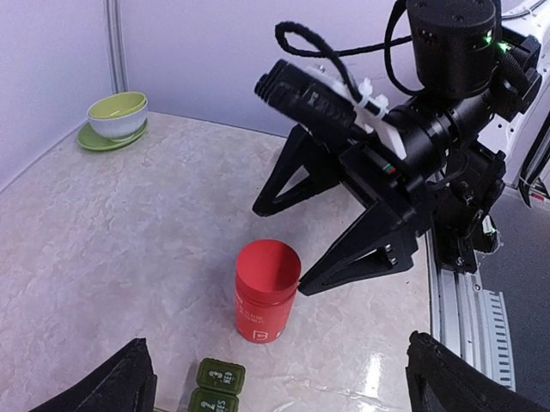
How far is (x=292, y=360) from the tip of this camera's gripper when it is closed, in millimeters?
210

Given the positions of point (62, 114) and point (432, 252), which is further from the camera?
point (62, 114)

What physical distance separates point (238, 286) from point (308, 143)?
0.123m

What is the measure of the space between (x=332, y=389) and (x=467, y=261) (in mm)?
276

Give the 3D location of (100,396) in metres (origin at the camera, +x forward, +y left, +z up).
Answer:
(0.060, 0.047, -0.051)

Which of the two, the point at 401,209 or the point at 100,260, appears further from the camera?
the point at 100,260

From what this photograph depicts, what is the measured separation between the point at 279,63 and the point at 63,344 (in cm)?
33.6

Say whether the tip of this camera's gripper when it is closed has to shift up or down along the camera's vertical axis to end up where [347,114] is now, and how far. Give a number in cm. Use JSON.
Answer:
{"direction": "up", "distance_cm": 10.0}

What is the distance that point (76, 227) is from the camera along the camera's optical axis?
1.200 feet

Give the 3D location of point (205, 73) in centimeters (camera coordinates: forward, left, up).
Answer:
(62.1, 15.7, 29.7)

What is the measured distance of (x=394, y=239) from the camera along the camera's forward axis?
0.543 ft

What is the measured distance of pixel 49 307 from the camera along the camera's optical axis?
0.272 m

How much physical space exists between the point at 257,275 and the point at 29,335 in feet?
0.924

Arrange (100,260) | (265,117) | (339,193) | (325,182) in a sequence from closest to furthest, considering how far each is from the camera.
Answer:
(325,182), (100,260), (339,193), (265,117)

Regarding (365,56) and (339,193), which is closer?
(339,193)

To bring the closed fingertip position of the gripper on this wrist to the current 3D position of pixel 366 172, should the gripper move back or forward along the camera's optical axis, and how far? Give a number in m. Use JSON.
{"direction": "forward", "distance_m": 0.085}

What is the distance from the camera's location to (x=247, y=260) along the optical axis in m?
0.233

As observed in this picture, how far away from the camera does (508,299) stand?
0.338 meters

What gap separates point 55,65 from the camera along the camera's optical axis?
18.14 inches

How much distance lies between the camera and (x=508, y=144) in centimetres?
29.8

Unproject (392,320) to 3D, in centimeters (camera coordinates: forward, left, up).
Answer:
(31.7, -13.4, -13.2)

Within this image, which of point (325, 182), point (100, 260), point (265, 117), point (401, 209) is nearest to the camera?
point (401, 209)

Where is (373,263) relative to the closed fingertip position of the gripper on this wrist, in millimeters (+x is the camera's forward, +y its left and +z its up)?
(99, -64, 12)

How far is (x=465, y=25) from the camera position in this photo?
0.391ft

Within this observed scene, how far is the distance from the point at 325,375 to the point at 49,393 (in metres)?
0.285

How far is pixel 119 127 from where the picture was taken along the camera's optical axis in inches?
18.67

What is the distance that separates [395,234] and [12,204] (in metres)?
0.553
